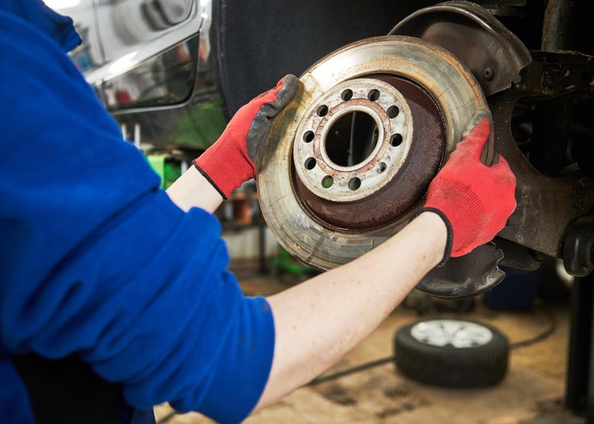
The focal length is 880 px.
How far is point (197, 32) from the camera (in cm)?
132.5
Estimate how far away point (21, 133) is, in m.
0.795
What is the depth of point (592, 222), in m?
1.238
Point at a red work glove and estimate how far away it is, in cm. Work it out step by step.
Position in the image: (471, 192)
Edges: (464, 254), (482, 110)
Apparent span = sqrt((482 - 464)**2 + (254 - 110)**2) = 145 px
True span ~ 17.0 cm
Depth = focal length * true span / apparent span = 880 * 17.0 / 145 = 103.2 cm
